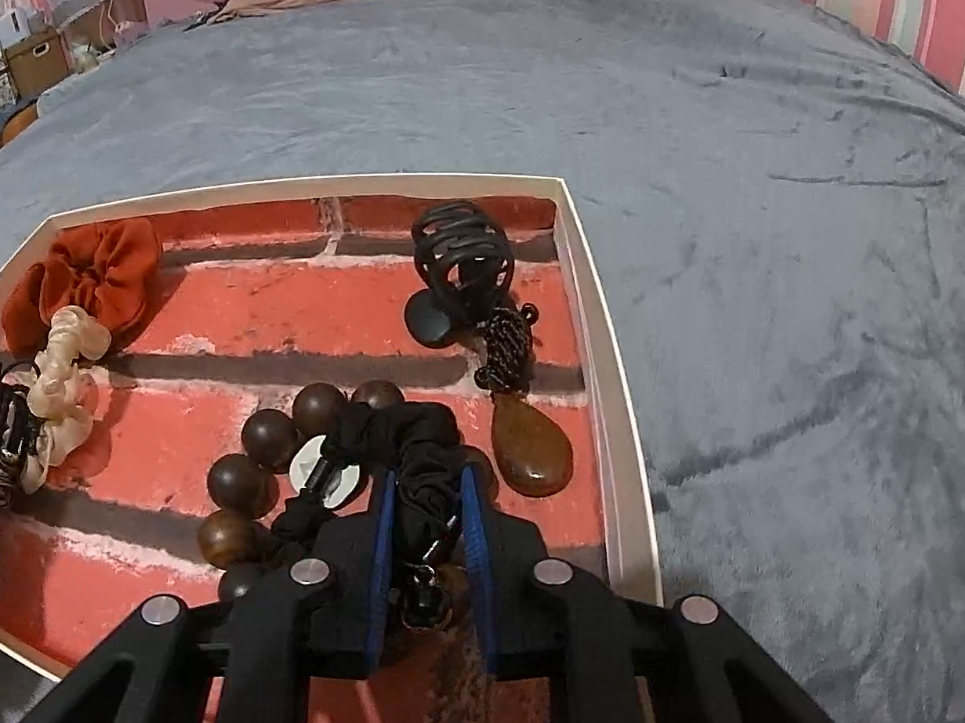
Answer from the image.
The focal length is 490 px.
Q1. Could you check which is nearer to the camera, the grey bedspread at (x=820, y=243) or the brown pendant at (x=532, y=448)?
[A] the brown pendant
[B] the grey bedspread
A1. [A] the brown pendant

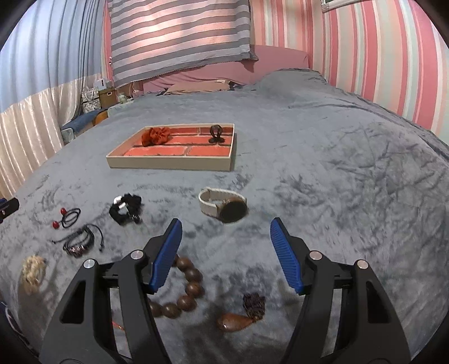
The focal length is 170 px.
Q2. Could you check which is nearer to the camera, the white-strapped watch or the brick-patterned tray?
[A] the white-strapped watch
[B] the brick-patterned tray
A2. [A] the white-strapped watch

